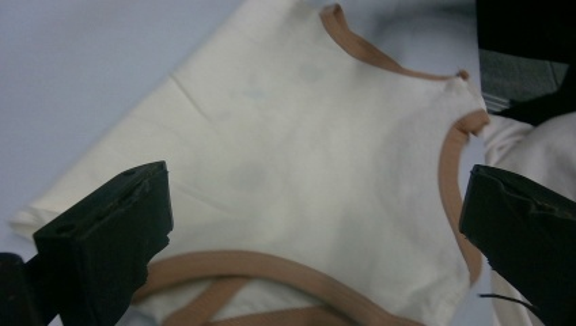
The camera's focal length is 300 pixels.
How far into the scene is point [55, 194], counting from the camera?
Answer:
167 mm, roughly.
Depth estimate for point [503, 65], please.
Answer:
That's 1227 mm.
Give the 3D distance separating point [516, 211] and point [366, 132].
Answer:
Roughly 147 mm in a straight line.
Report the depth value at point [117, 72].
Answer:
232 mm or so.
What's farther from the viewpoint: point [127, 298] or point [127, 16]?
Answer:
Point [127, 16] is the farther one.
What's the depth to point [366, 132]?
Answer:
I'd say 211 mm.
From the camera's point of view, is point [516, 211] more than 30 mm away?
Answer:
yes
